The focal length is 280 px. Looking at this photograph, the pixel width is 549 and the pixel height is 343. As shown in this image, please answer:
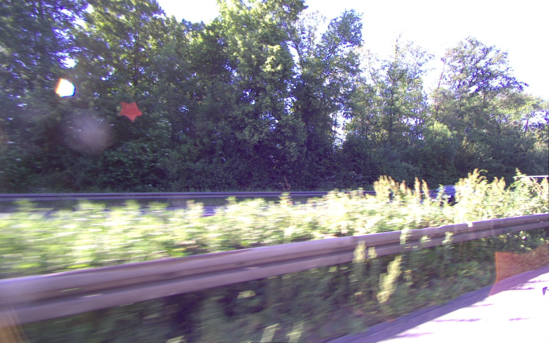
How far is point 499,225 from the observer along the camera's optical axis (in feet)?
18.3

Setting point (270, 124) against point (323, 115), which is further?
point (323, 115)

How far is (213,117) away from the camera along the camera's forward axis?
20.8 metres

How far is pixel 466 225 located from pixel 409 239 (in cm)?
137

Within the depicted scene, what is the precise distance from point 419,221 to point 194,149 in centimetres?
1713

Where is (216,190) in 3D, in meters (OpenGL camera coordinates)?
(-3.61, -1.00, -16.99)

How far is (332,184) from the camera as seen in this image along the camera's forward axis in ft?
82.9

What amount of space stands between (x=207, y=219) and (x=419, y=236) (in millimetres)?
3035

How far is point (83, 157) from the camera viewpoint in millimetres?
15897

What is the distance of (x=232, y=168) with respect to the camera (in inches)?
802

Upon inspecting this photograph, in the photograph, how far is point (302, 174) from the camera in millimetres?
23342

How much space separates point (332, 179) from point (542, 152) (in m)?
54.1

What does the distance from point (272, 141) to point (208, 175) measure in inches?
230

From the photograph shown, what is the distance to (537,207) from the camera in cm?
724

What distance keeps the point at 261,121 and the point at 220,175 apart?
4.87m

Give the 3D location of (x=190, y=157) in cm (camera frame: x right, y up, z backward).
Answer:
(-599, 110, -1947)

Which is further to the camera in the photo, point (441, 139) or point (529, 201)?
point (441, 139)

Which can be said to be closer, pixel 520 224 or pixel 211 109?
pixel 520 224

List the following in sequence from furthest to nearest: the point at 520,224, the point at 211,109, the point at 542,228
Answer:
the point at 211,109, the point at 542,228, the point at 520,224

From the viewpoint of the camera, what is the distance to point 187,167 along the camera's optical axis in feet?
62.7

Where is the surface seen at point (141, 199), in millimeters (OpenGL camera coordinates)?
(-7313, -1367, -15188)

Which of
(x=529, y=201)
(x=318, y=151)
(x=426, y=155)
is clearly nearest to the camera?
(x=529, y=201)

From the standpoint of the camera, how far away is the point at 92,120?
16.0 metres
